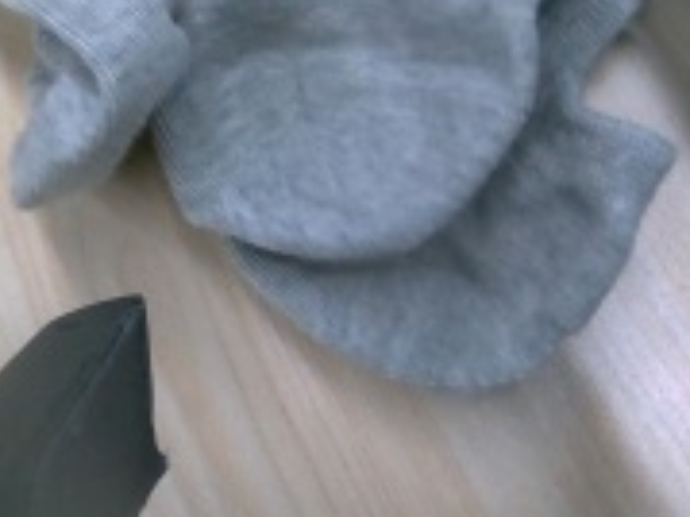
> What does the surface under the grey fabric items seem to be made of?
It seems to be made of light-coloured wood, or something with a wood-grain finish.
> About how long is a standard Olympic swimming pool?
50 metres
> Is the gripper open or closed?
It isn't possible to tell for sure, because only a dark piece at the lower left is in view and no opposing finger can be seen.
> How far into the scene is the sock seen at (371, 125), counting from the camera in meters? Answer in JSON.
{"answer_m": 0.142}
> If you measured straight from the spot at (267, 395) to the sock seen at (371, 125) with a ruler, what would you get in meters? Answer in JSON.
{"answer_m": 0.053}
> Which object, the spot at (560, 109) or the spot at (132, 472), has more distance to the camera? Answer in JSON.
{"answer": "spot at (560, 109)"}
> Is the spot at (229, 202) out past 0.2 metres from the camera? Answer in JSON.
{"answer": false}
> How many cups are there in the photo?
There are no cups in view.
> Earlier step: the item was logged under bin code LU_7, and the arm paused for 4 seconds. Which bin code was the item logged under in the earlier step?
The item was logged under bin code LU_7.
